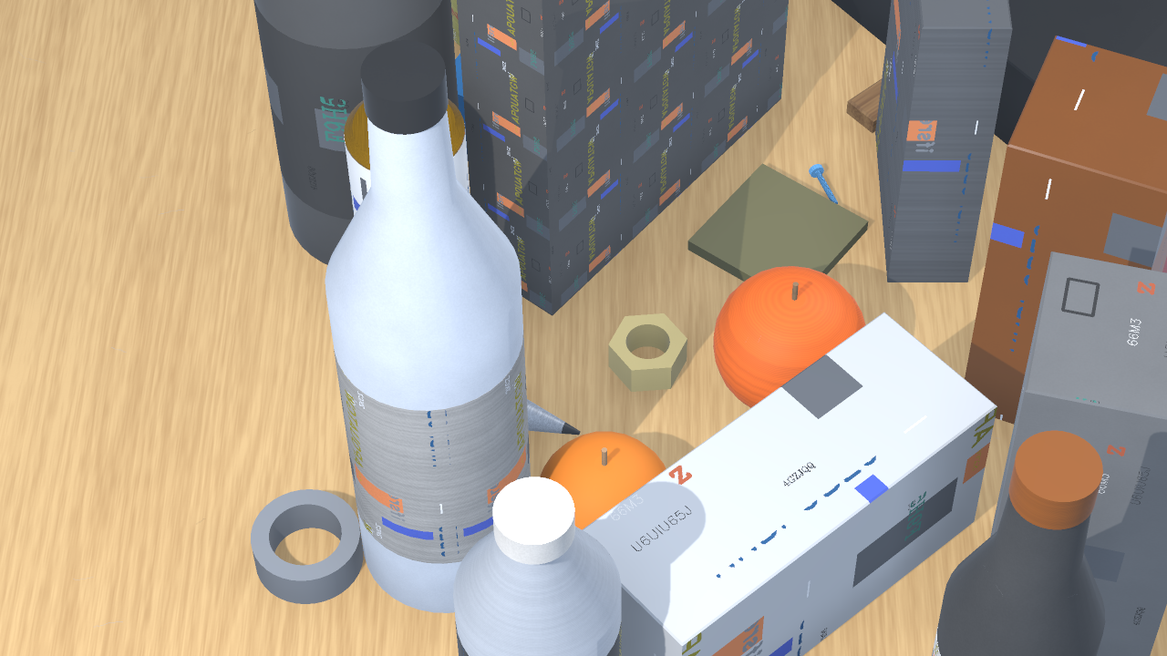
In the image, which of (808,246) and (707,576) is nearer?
(707,576)

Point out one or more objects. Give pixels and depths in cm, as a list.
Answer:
- nut (650,336): 117.6 cm
- bottle (425,341): 94.4 cm

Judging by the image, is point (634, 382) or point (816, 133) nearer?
point (634, 382)

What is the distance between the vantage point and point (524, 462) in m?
1.050

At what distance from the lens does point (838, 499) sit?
3.348 ft

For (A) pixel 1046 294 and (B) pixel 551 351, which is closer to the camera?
(A) pixel 1046 294

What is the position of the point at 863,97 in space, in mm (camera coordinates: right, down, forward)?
(142, -117, 1266)

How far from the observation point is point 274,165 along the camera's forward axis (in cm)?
125.6

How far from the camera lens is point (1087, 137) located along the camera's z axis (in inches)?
40.09

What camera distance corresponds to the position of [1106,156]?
3.320 ft

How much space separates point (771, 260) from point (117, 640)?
1.179 feet

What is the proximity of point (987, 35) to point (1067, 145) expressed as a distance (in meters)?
0.079

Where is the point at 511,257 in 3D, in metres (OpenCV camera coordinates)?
(-0.028, -0.027, 0.967)

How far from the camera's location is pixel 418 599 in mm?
1087

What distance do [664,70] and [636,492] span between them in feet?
0.747

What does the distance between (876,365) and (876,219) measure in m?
0.182

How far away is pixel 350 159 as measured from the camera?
1.090 metres

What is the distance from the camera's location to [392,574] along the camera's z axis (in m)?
1.081
